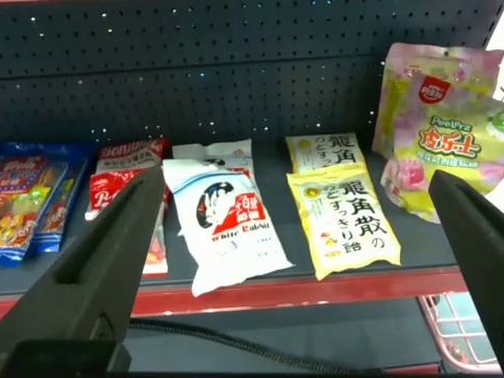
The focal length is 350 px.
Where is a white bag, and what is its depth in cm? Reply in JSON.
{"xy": [227, 215], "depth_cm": 46.2}
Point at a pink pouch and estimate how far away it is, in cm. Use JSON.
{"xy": [442, 116], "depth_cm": 44.2}
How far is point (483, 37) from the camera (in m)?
0.529
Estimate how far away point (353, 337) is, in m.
0.757
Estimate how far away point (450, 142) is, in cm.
43.8
